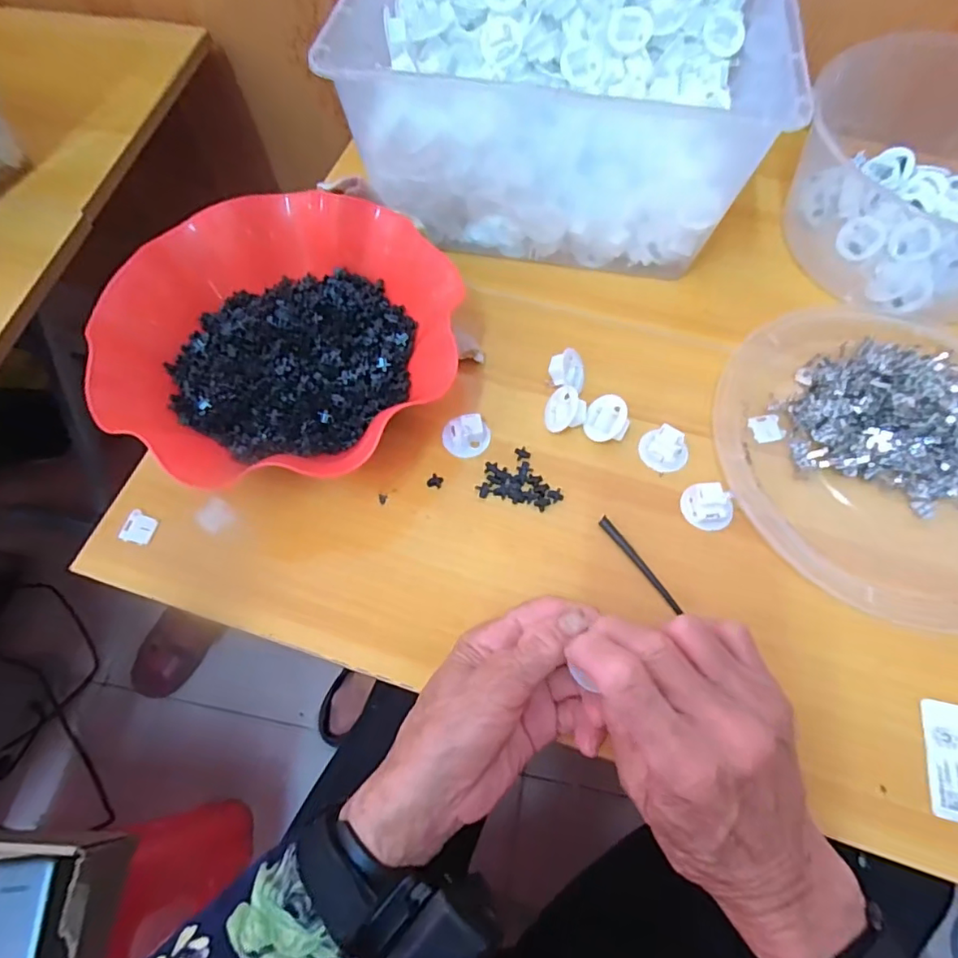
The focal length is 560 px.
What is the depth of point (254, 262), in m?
0.351
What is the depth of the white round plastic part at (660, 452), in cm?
37.4
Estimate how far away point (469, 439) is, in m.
0.369
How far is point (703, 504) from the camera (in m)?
0.350
